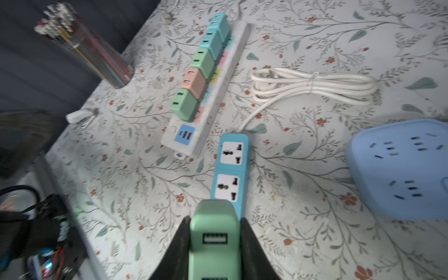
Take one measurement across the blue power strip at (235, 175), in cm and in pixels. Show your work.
True span ≈ 5.2 cm
Edge pixels: (214, 173), (248, 177)
Span in pixels = sqrt((248 - 214)^2 + (177 - 173)^2) = 34 px
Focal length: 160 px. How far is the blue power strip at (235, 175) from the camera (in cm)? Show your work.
Distance from the camera = focal length * true span / span in pixels = 160 * 5.2 / 34 = 24.5 cm
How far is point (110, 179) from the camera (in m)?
0.361
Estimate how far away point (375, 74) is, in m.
0.243
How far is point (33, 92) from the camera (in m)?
0.449
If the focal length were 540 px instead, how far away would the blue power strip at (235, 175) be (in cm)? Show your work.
Distance from the camera = focal length * true span / span in pixels = 540 * 5.2 / 34 = 82.6 cm
